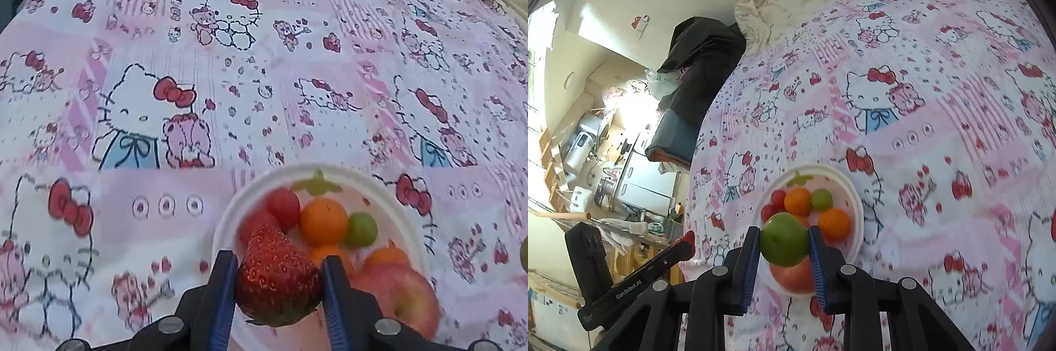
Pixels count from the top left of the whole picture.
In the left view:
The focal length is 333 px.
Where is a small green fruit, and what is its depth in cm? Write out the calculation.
Pixel: (362, 230)
Edge pixels: (361, 212), (361, 247)
Size in the image = 247 - 212 = 35 px
Physical size ≈ 3.2 cm
Depth = focal length × physical size / size in the image = 333 × 3.2 / 35 = 30.4 cm
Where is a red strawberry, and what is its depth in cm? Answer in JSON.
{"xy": [276, 284], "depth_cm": 10.8}
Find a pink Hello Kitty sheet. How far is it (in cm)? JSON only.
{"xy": [179, 114], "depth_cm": 29.7}
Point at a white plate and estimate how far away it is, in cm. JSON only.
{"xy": [405, 219], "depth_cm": 30.5}
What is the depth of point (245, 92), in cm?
33.8
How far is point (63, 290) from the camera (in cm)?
20.8
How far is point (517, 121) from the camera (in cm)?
45.0
